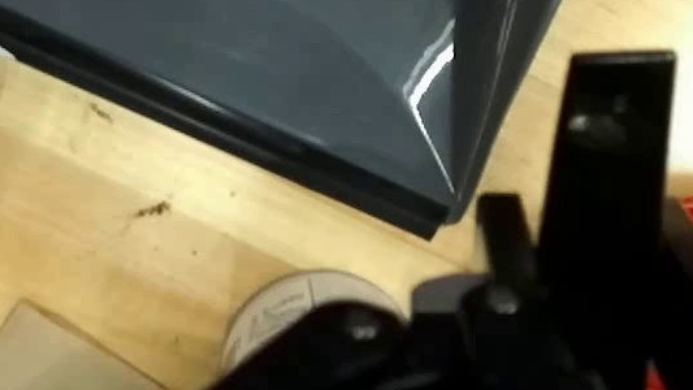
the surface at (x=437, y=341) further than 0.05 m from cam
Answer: Yes.
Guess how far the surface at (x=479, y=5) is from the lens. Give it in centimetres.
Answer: 34.5
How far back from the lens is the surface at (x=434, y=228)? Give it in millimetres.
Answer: 363
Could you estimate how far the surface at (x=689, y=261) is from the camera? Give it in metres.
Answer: 0.140
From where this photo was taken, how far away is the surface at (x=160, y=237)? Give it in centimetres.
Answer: 36.1
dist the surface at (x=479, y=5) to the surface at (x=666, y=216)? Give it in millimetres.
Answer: 204
